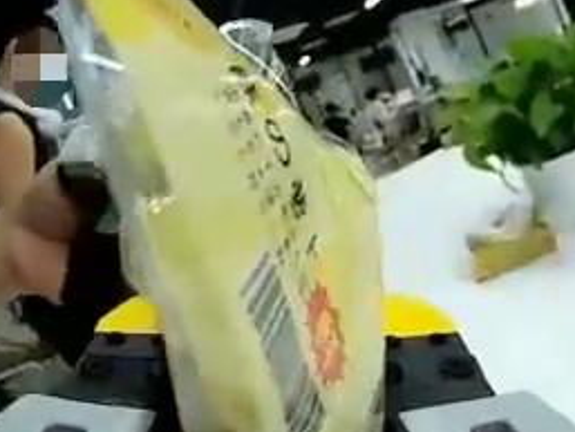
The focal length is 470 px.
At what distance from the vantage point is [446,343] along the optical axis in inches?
3.62

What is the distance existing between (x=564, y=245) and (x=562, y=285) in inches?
4.68

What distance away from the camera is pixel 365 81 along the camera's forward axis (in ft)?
17.359

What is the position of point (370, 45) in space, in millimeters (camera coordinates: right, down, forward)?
(987, -1963, 5231)

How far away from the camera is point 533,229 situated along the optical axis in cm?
62.6

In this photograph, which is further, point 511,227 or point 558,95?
point 511,227

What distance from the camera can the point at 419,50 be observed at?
5118 millimetres

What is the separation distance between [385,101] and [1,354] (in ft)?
15.499

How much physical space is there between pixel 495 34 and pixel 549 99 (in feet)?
16.254

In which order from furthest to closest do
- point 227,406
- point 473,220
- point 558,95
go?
point 473,220
point 558,95
point 227,406

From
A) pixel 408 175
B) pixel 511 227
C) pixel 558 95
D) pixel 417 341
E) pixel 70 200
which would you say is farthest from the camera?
pixel 408 175

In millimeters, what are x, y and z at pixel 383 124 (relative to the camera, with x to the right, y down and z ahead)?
(1111, -1031, 5311)

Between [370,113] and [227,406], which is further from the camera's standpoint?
[370,113]

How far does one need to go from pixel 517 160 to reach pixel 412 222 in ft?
1.582

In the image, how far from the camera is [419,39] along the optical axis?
5098 mm

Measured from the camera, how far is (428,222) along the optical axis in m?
1.065

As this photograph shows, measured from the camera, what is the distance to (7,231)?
0.225 metres

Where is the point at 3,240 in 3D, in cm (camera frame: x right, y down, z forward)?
(-15.3, 2.3, 22.7)

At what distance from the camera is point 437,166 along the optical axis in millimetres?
1619

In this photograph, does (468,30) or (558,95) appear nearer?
(558,95)

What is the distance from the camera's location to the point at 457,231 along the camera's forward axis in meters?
0.921

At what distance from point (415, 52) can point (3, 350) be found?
5.058 metres

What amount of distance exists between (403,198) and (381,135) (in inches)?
160.80
